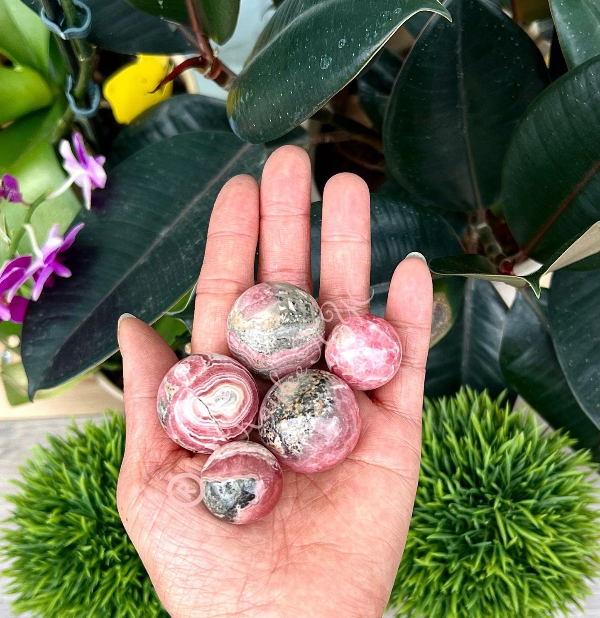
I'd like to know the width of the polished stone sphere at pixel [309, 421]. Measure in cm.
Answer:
3.4
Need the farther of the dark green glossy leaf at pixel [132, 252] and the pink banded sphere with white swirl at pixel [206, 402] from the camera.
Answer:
dark green glossy leaf
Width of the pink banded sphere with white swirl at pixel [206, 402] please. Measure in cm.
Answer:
3.4
